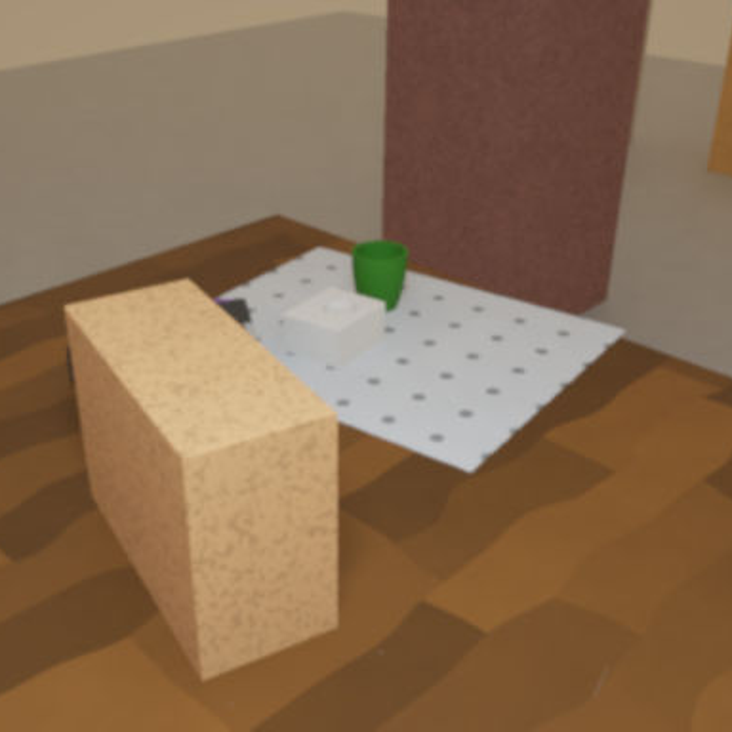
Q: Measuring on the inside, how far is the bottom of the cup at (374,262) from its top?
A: 56 mm
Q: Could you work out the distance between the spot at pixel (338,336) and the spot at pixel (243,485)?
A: 373 mm
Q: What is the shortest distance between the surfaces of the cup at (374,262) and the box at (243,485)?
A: 293 mm
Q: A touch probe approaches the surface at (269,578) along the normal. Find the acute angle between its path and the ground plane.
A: 0°
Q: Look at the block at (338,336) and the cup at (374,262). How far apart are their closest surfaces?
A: 32 mm
